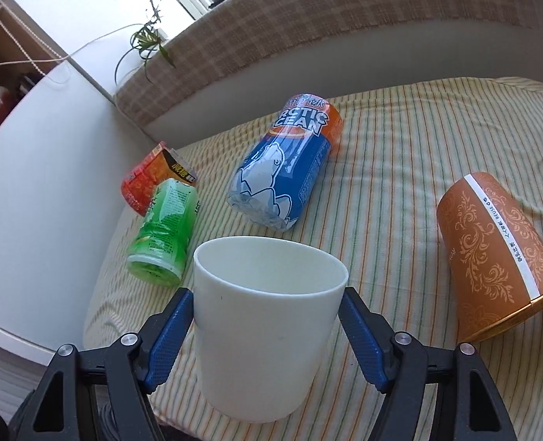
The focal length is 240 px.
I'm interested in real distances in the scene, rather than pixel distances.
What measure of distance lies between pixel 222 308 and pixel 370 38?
0.395 metres

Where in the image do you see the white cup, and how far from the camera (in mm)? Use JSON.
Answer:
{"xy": [263, 319], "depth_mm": 79}

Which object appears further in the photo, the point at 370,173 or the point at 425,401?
the point at 370,173

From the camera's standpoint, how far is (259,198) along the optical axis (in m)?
0.172

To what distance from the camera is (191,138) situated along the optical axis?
550 millimetres

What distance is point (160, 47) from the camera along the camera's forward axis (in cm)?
32.6

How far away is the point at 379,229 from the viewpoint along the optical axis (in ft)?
0.551

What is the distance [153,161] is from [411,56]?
0.416m

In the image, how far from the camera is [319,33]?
11.06 inches

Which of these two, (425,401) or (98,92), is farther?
(98,92)

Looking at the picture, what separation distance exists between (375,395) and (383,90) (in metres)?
0.314

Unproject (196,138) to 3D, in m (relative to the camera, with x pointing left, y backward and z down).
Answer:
(0.184, -0.546, -0.202)

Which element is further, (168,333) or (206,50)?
(206,50)

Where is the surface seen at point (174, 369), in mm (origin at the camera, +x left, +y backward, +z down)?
(93, -185, 143)

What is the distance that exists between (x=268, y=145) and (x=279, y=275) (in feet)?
0.342

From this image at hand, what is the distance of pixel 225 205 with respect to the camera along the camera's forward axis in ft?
0.893

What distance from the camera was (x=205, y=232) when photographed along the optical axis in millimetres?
264

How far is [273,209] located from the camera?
17.3cm
